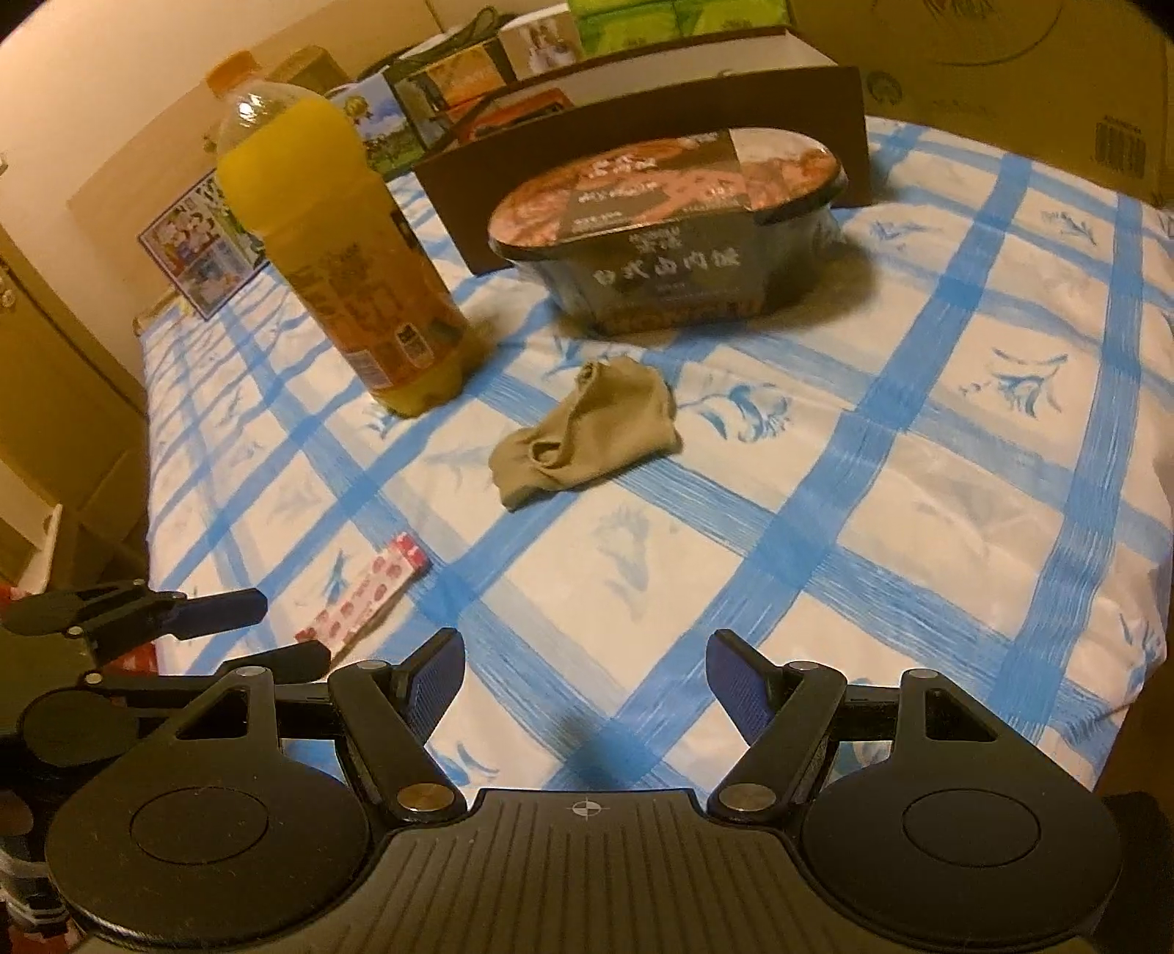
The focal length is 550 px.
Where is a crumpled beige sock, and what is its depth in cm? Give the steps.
Position in the image: (588, 434)
Edges: (488, 464), (671, 392)
Span in pixels = sqrt((671 - 488)^2 + (464 - 392)^2) = 197 px
Actual span: about 10.0 cm
Depth = focal length * actual span / span in pixels = 550 * 10.0 / 197 = 27.9 cm
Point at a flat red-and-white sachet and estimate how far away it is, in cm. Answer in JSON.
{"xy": [367, 595], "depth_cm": 27.5}
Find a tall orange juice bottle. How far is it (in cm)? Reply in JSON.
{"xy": [345, 272], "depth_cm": 27.4}
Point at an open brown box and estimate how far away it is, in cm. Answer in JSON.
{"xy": [661, 111], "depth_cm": 29.8}
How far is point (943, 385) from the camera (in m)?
0.231
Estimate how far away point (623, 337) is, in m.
0.325
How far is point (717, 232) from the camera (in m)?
0.242
